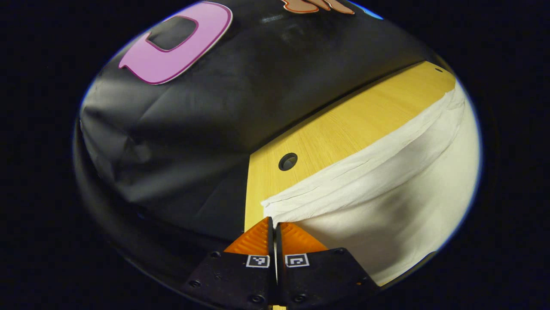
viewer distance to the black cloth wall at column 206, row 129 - 0.324 metres
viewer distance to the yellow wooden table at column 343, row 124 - 0.296 metres
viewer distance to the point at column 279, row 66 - 0.246 metres
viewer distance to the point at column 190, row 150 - 0.349 metres
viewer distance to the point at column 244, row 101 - 0.297 metres
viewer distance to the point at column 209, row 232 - 0.451 metres
